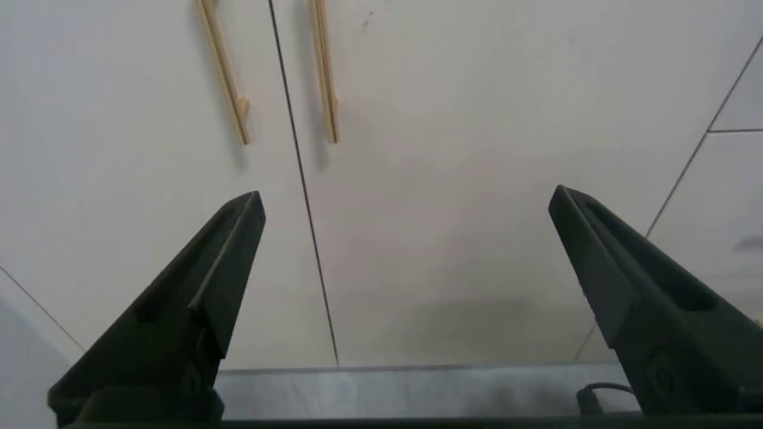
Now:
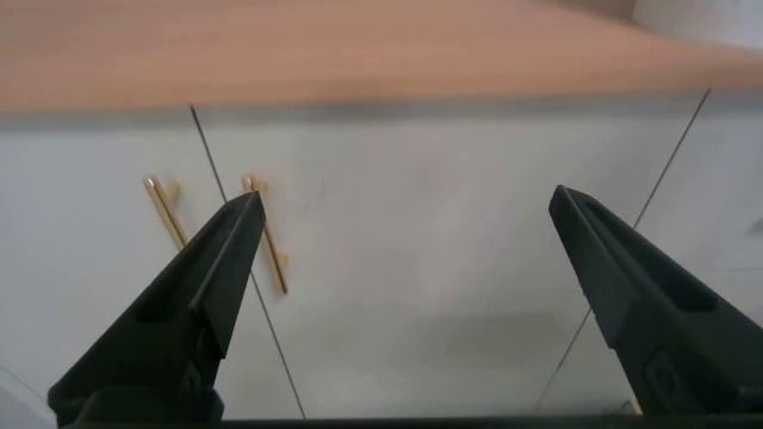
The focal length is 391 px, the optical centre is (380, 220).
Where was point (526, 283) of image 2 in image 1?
[610, 170]
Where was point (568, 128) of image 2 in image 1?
out of view
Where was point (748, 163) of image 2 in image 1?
out of view
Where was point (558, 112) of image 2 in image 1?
out of view
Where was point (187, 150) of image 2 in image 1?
out of view
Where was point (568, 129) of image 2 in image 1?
out of view
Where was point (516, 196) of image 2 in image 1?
[624, 28]
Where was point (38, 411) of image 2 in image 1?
[34, 352]
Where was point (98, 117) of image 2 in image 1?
out of view
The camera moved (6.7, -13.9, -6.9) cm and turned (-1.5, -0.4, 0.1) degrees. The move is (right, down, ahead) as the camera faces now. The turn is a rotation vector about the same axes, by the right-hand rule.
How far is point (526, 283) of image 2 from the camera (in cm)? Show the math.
In image 1: (610, 170)
Lens distortion: small
Corrected for the turn = (610, 170) rotated by (1.5, 0.4, -0.1) degrees = (614, 159)
Shift in y = 159 − 283 = -124 px
Pixels from centre = 159 − 220 = -61 px
Depth = (focal length × move down − pixels from centre × move ahead) / shift = (391 × (-13.9) − (-61) × (-6.9)) / (-124) = (-5434.9 − 420.9) / (-124) = -5855.8 / (-124) = 47.2 cm
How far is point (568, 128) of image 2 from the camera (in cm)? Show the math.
In image 1: out of view, so can't triangulate
Depth by eye ≈ 32.1 cm
